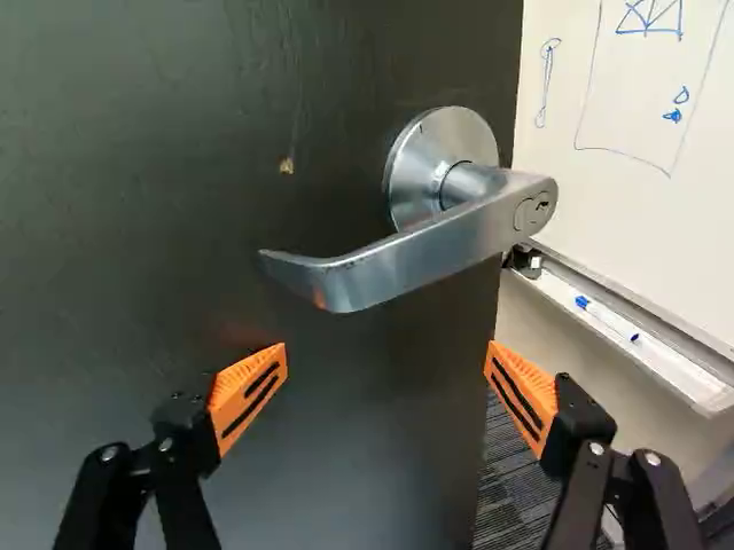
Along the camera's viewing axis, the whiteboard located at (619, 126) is 42.7 centimeters out.
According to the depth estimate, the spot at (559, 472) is 11.2 centimeters from the camera.
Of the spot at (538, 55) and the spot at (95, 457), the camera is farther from the spot at (538, 55).
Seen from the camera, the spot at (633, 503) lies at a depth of 9.7 centimeters.
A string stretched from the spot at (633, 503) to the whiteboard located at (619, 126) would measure 55.6 centimeters.
